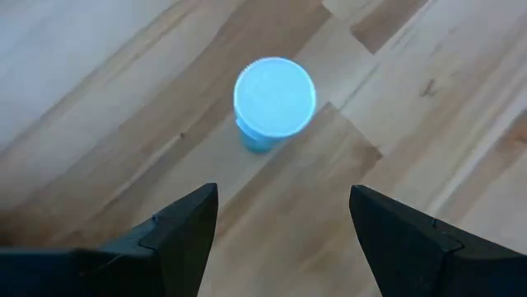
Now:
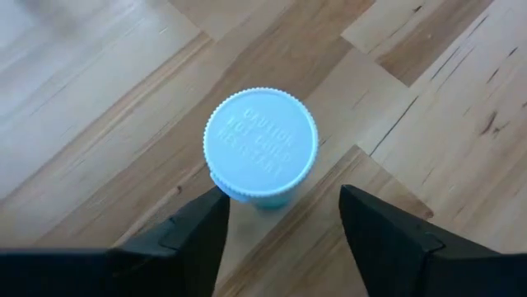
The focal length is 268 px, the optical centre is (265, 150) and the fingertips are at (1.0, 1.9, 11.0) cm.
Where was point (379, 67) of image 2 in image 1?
[351, 35]
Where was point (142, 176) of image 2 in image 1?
[146, 124]
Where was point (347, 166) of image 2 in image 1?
[321, 118]
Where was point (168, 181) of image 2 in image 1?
[172, 129]
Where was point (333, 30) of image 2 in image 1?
out of view
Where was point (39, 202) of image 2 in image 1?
[43, 150]
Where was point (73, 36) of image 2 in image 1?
out of view
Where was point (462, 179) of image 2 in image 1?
[405, 131]
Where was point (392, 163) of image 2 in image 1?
[356, 118]
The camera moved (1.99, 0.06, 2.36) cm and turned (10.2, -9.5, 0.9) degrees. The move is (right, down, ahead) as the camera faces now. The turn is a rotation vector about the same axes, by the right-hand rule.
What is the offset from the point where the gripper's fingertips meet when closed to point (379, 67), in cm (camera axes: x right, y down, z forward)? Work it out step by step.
Same point in image 1: (351, 35)
Lens distortion: small
With the camera's turn undone = (351, 35) rotated by (-10.2, 9.5, -0.9) degrees = (395, 81)
Shift in x = 395 - 379 = 16 px
Pixels from centre = 395 - 265 = 130 px
Depth = (focal length * move right - pixels from centre * move ahead) / shift = (268 * 1.99 - 130 * 2.36) / 16 = (533.32 - 306.8) / 16 = 226.52 / 16 = 14.2 cm
Right of the camera = (x - centre x) * depth / focal length = (379 - 265) * 14.2 / 268 = 6.0 cm
Down from the camera = (y - centre y) * depth / focal length = (67 - 150) * 14.2 / 268 = -4.4 cm
Offset = (right, down, depth) - fingertips = (6.0, -4.4, 14.2) - (1.0, 1.9, 11.0) = (5.0, -6.3, 3.2) cm
Between the fingers? no
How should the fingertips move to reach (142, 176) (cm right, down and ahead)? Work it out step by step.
Same point in image 1: (146, 124)
Lens distortion: small
With the camera's turn undone = (146, 124) rotated by (-10.2, 9.5, -0.9) degrees = (196, 173)
Shift in x = 196 - 142 = 54 px
Pixels from centre = 196 - 265 = -69 px
Depth = (focal length * move right - pixels from centre * move ahead) / shift = (268 * 1.99 - (-69) * 2.36) / 54 = (533.32 - (-162.84)) / 54 = 696.16 / 54 = 12.9 cm
Right of the camera = (x - centre x) * depth / focal length = (142 - 265) * 12.9 / 268 = -5.9 cm
Down from the camera = (y - centre y) * depth / focal length = (176 - 150) * 12.9 / 268 = 1.3 cm
Offset = (right, down, depth) - fingertips = (-5.9, 1.3, 12.9) - (1.0, 1.9, 11.0) = (-6.9, -0.6, 1.9) cm
Between the fingers? no
